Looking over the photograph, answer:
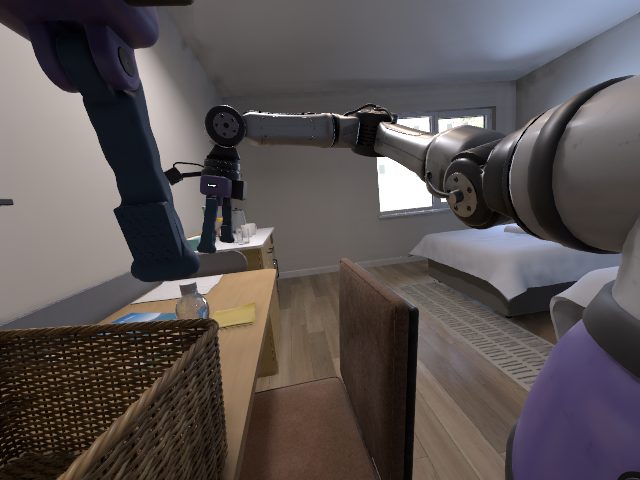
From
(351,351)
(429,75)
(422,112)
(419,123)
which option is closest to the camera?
(351,351)

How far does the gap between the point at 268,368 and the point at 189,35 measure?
2.752 metres

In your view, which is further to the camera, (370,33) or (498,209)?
(370,33)

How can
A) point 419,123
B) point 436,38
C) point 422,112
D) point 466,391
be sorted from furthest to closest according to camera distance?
1. point 419,123
2. point 422,112
3. point 436,38
4. point 466,391

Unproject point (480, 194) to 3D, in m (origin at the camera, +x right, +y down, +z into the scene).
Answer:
(0.177, -0.050, 0.282)

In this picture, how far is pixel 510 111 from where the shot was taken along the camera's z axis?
3918 millimetres

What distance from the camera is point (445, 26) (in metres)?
2.411

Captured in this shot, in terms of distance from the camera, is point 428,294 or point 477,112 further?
point 477,112

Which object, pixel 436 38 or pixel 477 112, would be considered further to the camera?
pixel 477 112

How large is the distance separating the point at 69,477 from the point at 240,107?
3959 mm

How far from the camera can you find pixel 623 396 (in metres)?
0.136

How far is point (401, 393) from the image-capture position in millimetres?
478

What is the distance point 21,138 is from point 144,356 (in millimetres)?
852

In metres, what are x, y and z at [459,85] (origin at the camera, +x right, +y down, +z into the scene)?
(2.065, -2.288, 3.773)

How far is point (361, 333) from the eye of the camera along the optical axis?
0.643 metres

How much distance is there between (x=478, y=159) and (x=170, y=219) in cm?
30.4

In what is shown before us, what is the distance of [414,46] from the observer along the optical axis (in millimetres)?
2691

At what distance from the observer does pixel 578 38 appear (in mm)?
2864

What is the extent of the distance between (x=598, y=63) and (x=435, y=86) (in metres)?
1.700

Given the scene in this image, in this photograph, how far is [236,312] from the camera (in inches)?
33.53

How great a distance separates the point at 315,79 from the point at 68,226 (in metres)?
3.156

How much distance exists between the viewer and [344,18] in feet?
7.108

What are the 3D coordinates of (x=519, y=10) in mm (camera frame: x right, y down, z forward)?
(1795, -2065, 2292)
